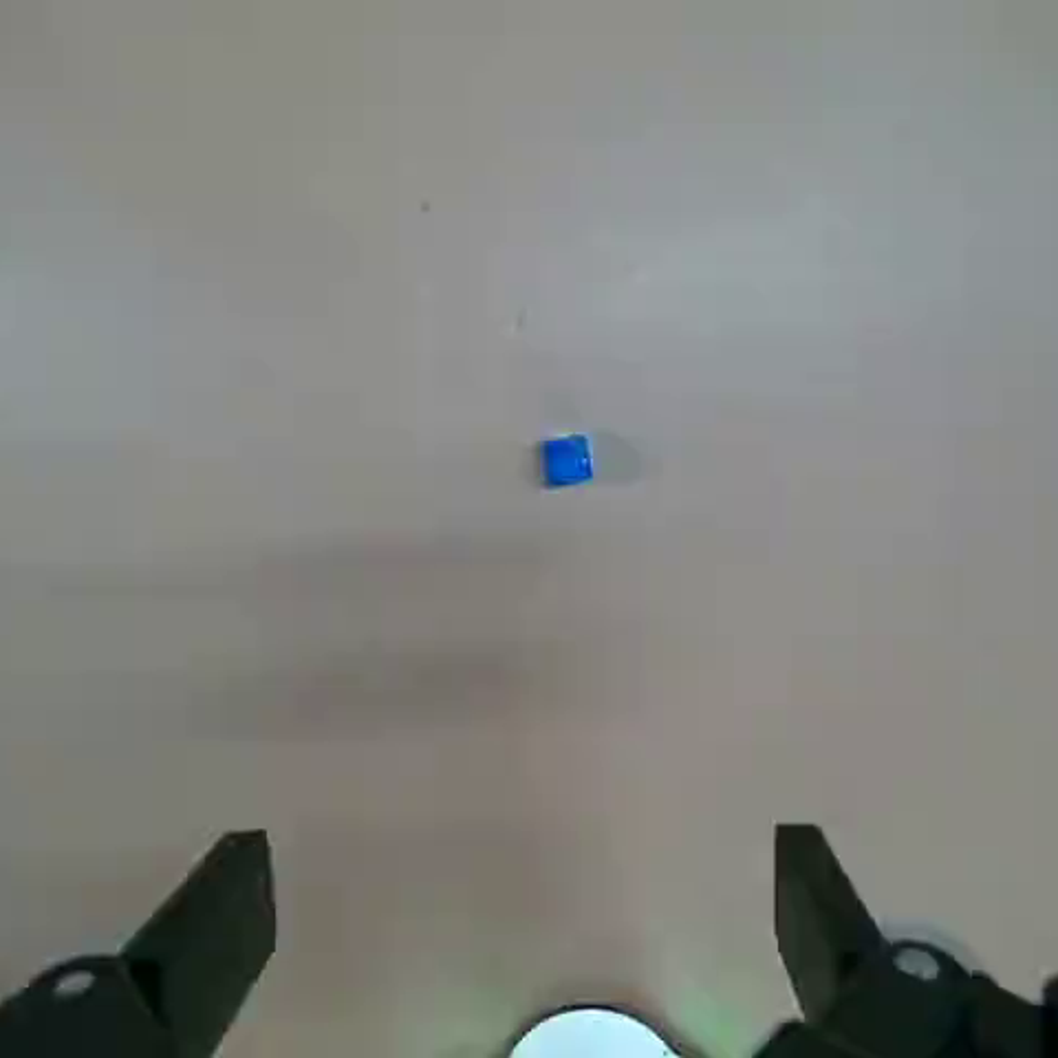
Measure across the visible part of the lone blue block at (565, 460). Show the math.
Actual size ≈ 4.1 cm
Endpoints: (538, 464), (593, 457)
Size in the image = √((593 − 538)² + (464 − 457)²) = 55 px
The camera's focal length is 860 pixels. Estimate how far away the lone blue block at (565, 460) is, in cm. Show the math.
Depth = focal length × actual size ÷ size in the image = 860 × 4.1 ÷ 55 = 64.1 cm
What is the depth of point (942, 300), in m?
0.606
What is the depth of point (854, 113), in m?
0.585
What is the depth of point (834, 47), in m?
0.578
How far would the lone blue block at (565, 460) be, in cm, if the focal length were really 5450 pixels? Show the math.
Depth = focal length × actual size ÷ size in the image = 5450 × 4.1 ÷ 55 = 406.3 cm
